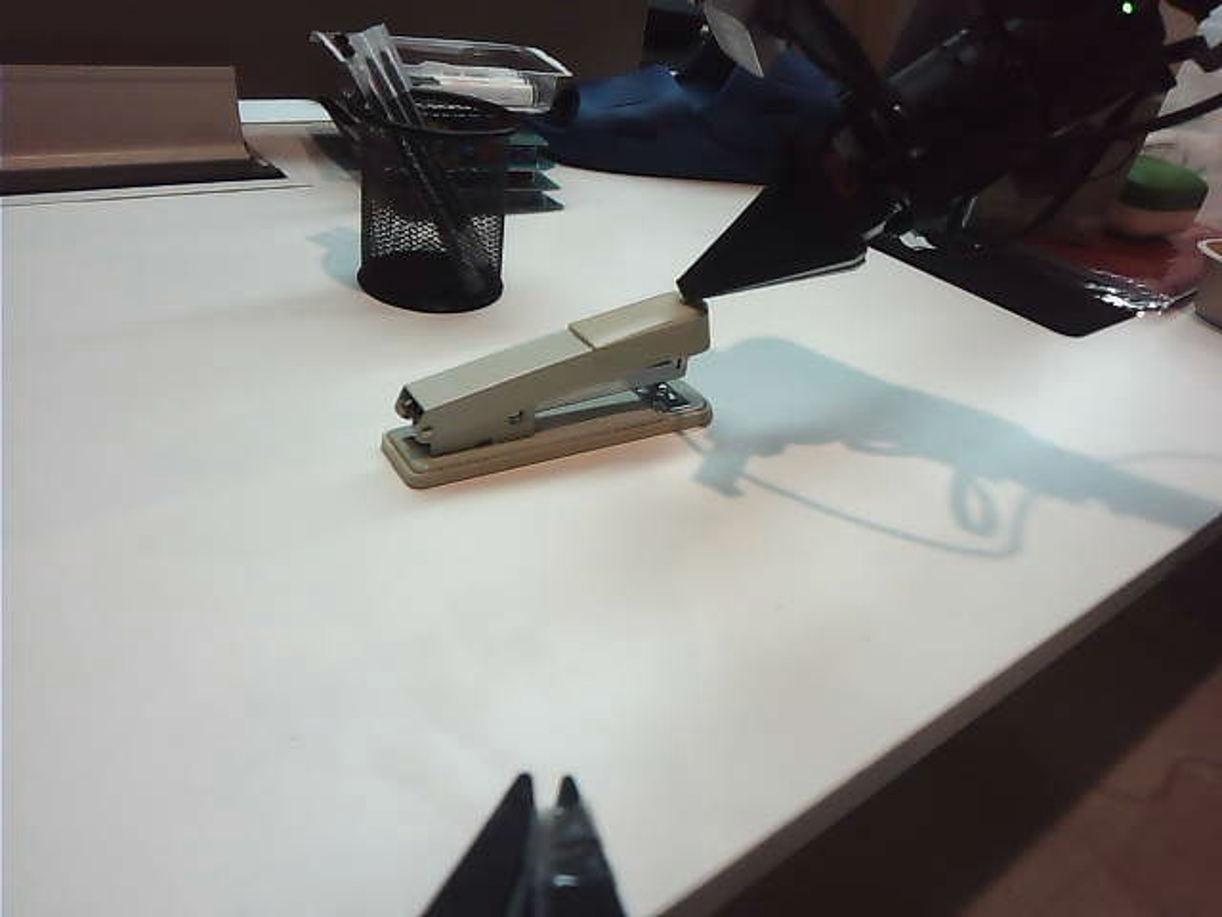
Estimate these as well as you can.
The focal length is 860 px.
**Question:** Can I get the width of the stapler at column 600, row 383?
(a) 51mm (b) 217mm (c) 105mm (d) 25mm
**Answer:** (a) 51mm

